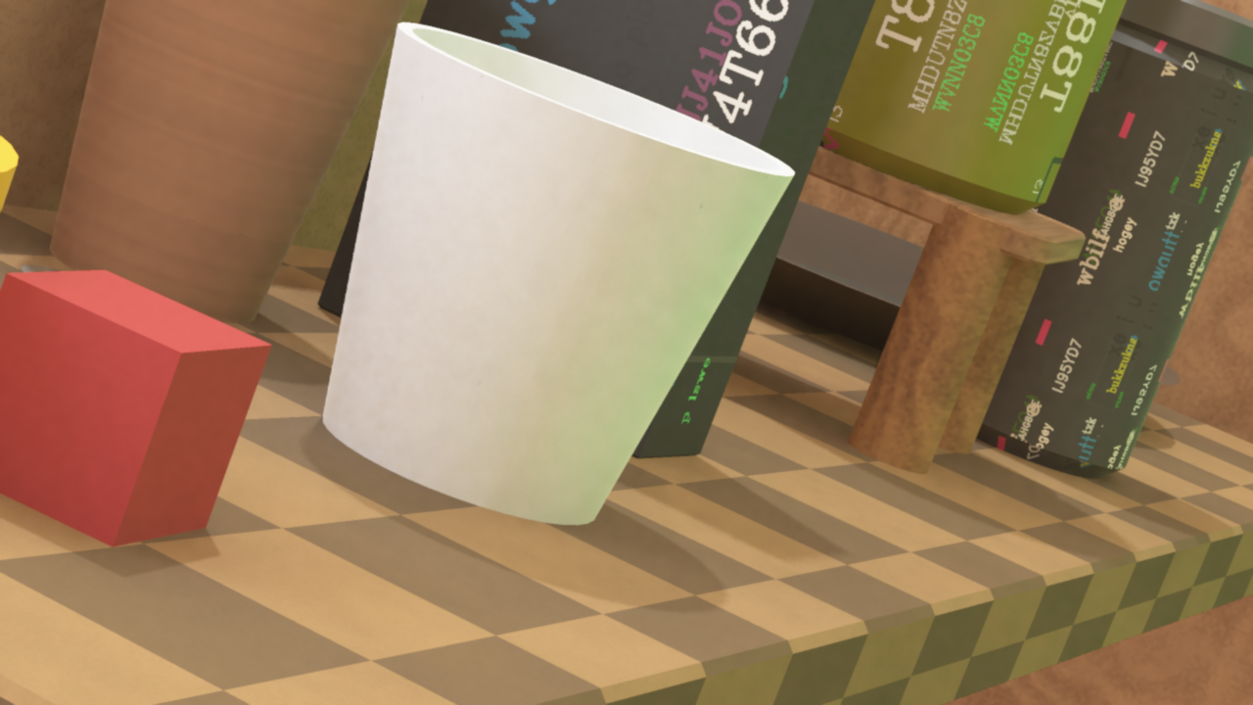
Input: Distance of the spot at pixel 424,446 from the lens? Round it.
Output: 62 centimetres from the camera.
Input: Work out how far the cup at pixel 531,273 is from the spot at pixel 436,100. Round it.
Output: Just about 4 centimetres.
Input: I'd like the distance from the camera to the cup at pixel 531,273. Round it.
Output: 61 centimetres.
Input: How far does the spot at pixel 436,100 lie from the point of view of this shot? Round it.
Output: Its depth is about 61 centimetres.
Input: From where this photo was taken, how far away is the cube at pixel 117,403? Round it.
Output: 50 centimetres.
Input: What depth would a depth sensor at the camera report for the spot at pixel 1,113? Round it.
Output: Depth: 74 centimetres.
